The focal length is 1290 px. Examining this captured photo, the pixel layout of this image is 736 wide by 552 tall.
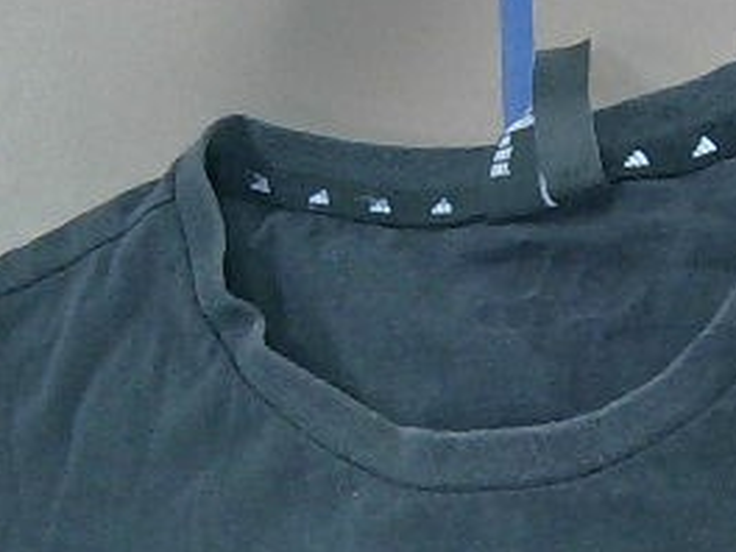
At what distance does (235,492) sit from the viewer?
36.8cm

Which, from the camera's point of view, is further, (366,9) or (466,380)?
(366,9)

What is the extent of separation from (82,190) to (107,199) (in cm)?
1.1

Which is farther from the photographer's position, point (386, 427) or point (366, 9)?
point (366, 9)

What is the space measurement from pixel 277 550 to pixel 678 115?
6.36 inches

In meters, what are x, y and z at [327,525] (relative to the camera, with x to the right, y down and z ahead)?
(-0.011, 0.068, 0.353)

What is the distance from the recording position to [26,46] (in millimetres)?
461

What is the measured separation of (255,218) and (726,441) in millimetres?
158

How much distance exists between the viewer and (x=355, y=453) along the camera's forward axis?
1.162ft

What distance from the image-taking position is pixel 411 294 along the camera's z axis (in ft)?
1.19

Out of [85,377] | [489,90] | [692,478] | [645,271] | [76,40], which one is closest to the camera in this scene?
[692,478]

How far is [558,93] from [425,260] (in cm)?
6.0

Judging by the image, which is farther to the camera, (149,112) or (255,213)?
(149,112)

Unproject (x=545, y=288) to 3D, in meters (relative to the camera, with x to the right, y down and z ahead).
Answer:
(0.048, 0.003, 0.348)

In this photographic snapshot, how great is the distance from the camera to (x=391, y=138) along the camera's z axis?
38.7 cm

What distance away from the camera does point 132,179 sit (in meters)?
0.42

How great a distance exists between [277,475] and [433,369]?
54 millimetres

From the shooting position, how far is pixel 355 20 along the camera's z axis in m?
0.41

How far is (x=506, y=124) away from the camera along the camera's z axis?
372 mm

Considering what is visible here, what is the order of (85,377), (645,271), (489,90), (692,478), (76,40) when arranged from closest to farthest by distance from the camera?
(692,478) < (645,271) < (489,90) < (85,377) < (76,40)

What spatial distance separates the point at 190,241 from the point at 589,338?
0.13 meters

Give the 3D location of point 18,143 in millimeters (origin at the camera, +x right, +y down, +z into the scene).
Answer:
(-114, -43, 450)

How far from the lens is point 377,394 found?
0.36 metres
